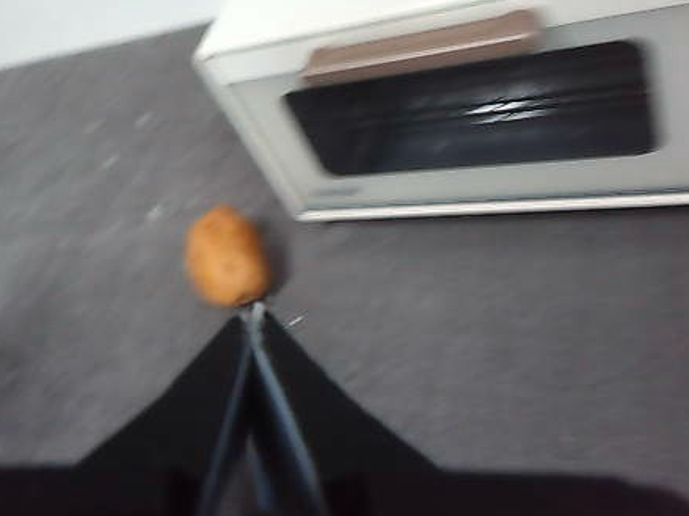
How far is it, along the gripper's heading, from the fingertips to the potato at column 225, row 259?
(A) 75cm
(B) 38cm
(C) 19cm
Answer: (B) 38cm
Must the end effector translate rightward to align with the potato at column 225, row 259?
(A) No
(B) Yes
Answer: (A) No
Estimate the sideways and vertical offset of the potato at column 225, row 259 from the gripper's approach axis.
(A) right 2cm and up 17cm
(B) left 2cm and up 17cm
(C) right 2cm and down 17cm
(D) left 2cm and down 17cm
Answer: (D) left 2cm and down 17cm
